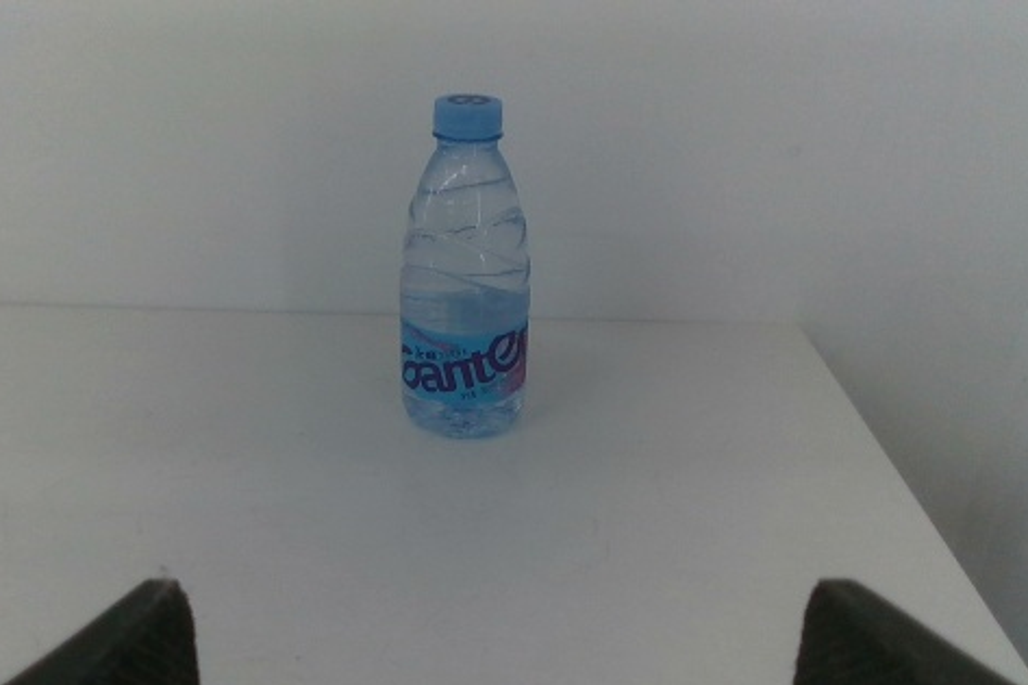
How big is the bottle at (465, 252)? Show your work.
Physical size ≈ 16.9 cm
Edge pixels: (465, 94), (465, 436)
Size in the image = 436 - 94 = 342 px
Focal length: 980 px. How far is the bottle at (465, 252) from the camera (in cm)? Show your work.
Depth = focal length · physical size / size in the image = 980 · 16.9 / 342 = 48.4 cm
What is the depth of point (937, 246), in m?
0.619
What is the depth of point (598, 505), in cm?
46.2
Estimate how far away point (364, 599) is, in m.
0.397
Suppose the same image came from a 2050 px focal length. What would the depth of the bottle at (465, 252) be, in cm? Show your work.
Depth = focal length · physical size / size in the image = 2050 · 16.9 / 342 = 101.3 cm
